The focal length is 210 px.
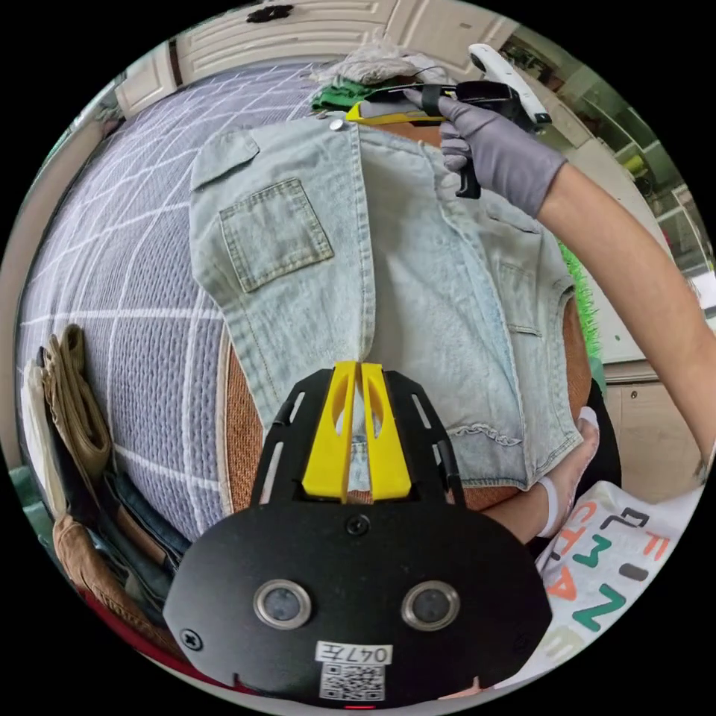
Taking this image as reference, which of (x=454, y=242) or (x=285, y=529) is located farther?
(x=454, y=242)

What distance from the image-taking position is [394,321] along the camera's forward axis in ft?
0.968

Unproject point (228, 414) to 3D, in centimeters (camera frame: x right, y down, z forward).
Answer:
(-17.0, 6.3, 23.6)

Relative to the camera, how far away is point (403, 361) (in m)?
0.290

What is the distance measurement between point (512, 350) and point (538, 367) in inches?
3.81

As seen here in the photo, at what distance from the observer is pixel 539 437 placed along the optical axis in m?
0.302

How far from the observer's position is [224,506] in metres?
0.216

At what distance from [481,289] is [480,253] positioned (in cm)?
7.2

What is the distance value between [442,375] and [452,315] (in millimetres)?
98

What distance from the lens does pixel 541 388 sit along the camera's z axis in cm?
32.3

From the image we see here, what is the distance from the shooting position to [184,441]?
21.7 cm

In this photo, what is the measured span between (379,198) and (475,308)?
0.264 m

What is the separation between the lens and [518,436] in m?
0.295

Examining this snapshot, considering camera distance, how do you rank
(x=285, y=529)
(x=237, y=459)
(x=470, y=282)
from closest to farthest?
(x=285, y=529) → (x=237, y=459) → (x=470, y=282)

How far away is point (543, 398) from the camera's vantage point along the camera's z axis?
0.320 metres

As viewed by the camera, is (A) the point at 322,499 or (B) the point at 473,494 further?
(B) the point at 473,494

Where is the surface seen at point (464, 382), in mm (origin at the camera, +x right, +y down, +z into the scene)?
(158, 26, 299)

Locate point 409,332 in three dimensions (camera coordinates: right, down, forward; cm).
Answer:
(6.9, -4.7, 29.7)

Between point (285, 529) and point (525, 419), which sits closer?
point (285, 529)

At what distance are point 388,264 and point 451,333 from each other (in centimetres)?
14.5

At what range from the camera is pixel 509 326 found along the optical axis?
32.4cm

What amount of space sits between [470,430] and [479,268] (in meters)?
0.280

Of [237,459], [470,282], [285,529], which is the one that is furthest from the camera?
[470,282]
